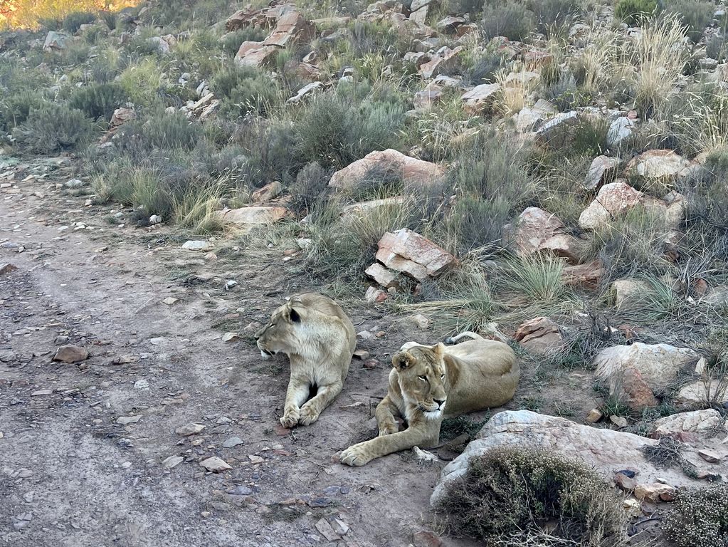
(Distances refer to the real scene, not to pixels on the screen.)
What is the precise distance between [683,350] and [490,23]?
11.6m

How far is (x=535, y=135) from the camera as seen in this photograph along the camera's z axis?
10.1 m

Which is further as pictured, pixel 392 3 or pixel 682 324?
pixel 392 3

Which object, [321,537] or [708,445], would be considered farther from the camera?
[708,445]

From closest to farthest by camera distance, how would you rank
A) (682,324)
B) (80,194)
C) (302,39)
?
1. (682,324)
2. (80,194)
3. (302,39)

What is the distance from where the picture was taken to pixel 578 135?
32.2 ft

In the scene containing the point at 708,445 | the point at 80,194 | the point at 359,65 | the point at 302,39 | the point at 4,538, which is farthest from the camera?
the point at 302,39

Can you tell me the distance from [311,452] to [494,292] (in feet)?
10.6

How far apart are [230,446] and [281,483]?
57 cm

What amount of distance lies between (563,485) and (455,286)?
3613 mm

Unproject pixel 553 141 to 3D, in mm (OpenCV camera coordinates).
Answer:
(2653, -1850, 10000)

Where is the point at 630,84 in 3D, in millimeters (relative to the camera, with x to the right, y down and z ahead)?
(4295, -3049, 11516)

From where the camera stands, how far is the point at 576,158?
943cm

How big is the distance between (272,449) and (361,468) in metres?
0.62

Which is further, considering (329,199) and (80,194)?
(80,194)

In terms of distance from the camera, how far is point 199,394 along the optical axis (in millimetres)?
5457

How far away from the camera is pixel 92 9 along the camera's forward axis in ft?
91.0

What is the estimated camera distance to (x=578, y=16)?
1581cm

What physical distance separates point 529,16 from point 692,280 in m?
10.6

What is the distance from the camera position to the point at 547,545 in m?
3.55

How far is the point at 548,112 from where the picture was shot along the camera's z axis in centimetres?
1101

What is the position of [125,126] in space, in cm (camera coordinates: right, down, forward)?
(-465, -287, 1393)

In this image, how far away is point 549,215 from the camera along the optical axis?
327 inches
